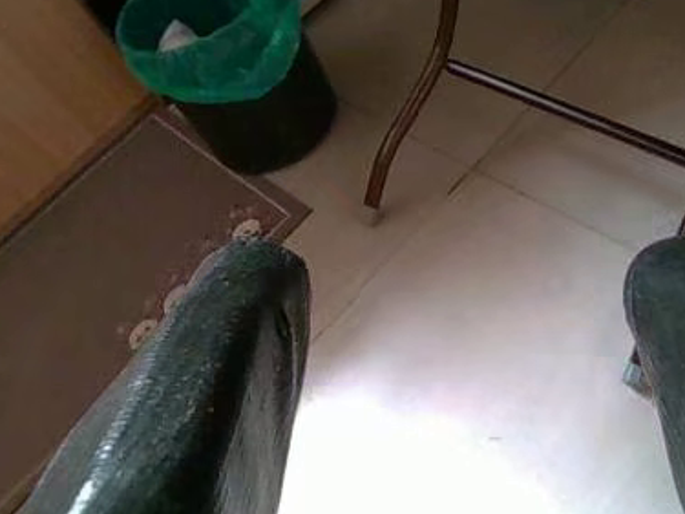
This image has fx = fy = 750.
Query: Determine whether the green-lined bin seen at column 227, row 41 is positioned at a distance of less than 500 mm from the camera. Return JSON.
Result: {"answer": false}
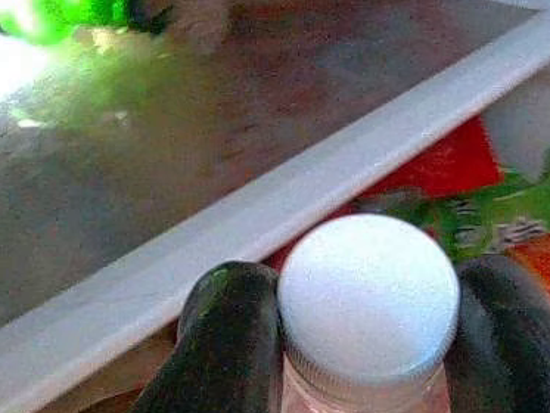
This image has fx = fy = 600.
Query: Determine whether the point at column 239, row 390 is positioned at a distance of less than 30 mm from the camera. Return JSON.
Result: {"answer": false}
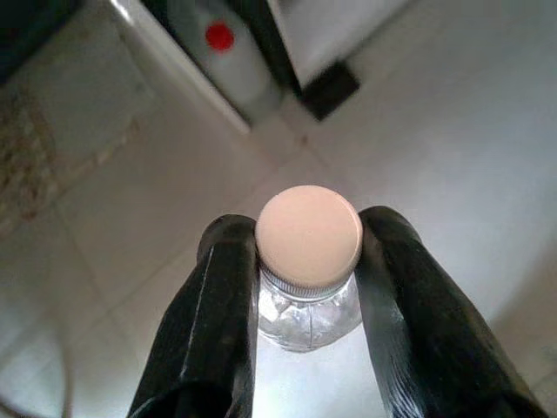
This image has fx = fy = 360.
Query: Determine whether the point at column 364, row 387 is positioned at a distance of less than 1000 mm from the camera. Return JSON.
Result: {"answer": true}
